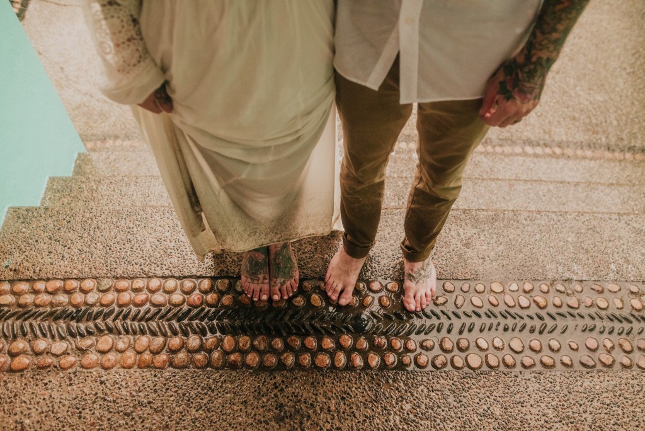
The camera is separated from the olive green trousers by 4.6 ft.
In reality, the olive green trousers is 1.3 ft wide.
